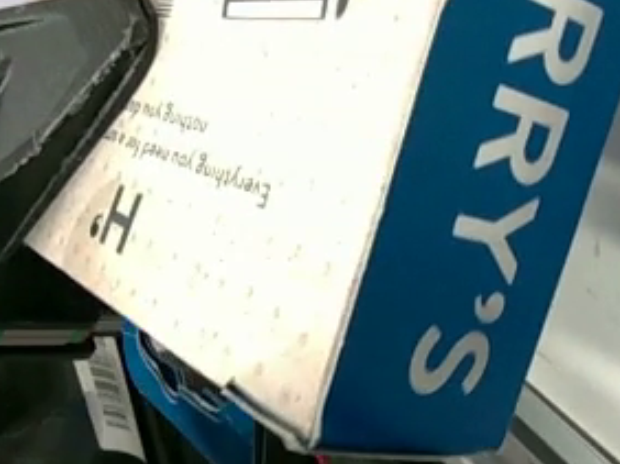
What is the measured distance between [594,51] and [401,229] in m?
0.03

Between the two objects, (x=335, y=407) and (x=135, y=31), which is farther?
(x=135, y=31)

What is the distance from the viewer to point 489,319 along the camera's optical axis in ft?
0.36

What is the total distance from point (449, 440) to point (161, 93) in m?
0.07

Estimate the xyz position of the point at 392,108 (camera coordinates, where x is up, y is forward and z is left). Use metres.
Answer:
(0.013, 0.098, -0.009)

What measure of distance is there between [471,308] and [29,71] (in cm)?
9.8

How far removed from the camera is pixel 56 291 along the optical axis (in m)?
0.20

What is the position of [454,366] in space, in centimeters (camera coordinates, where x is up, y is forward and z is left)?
(-1.7, 10.8, -1.8)

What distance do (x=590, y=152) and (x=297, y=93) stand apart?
37mm

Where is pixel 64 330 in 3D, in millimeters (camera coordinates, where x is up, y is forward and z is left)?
(-24, 204, 59)

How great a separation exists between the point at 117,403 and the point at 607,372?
174 millimetres

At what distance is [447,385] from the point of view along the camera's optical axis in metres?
0.11

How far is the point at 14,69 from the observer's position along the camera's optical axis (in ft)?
0.54

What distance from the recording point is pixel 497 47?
0.10 meters

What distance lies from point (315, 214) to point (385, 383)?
0.86 inches

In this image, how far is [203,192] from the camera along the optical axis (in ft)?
0.41

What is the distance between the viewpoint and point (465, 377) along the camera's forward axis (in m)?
0.11

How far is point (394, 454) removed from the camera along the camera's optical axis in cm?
10.5

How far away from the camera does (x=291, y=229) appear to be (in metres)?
0.11

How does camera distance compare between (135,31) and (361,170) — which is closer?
(361,170)

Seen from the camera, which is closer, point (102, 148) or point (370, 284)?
point (370, 284)
